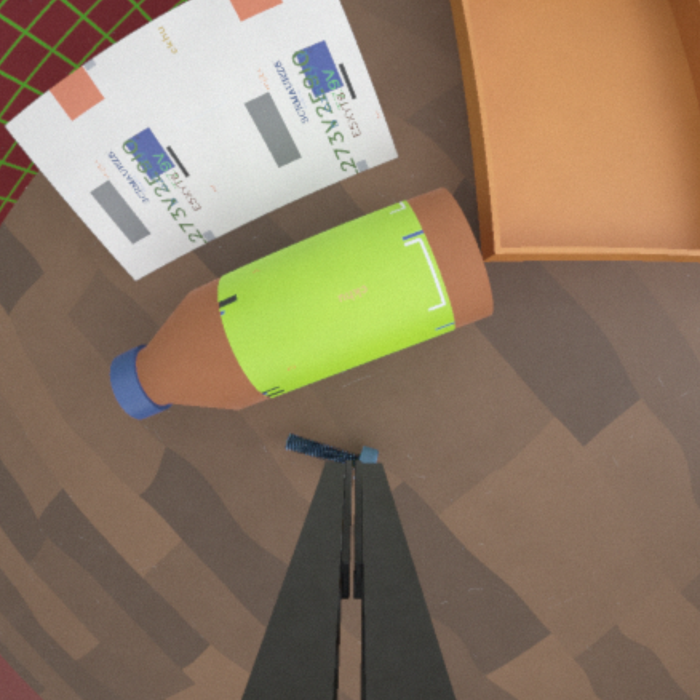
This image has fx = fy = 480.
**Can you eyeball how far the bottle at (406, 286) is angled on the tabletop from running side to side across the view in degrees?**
21

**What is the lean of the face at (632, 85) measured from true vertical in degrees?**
90

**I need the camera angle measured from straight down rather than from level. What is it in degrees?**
7

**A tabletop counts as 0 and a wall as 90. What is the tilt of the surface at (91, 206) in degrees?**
47

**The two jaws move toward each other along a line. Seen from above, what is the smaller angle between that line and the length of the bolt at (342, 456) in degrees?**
14

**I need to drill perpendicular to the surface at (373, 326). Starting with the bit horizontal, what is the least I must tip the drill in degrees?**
57

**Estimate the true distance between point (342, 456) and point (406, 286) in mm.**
86

